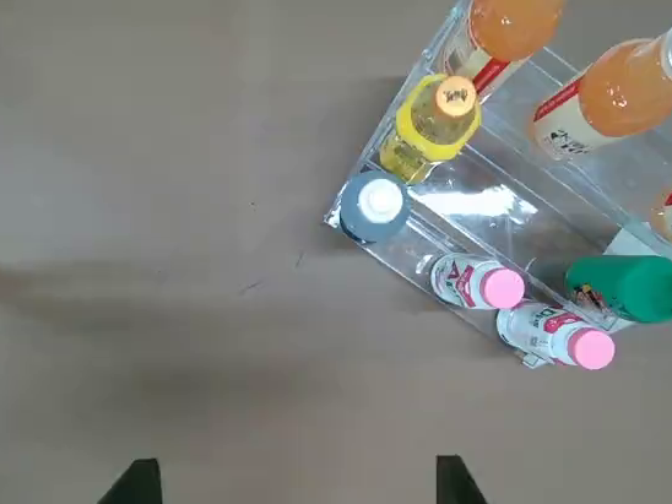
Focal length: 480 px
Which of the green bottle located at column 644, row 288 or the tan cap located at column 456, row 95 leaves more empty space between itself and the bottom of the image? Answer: The tan cap
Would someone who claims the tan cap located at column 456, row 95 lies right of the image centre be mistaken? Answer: No
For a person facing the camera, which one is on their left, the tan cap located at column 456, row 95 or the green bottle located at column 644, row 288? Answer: The green bottle
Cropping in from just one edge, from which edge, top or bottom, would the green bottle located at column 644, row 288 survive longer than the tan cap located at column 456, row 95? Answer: Top
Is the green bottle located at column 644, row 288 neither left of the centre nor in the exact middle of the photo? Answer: Yes
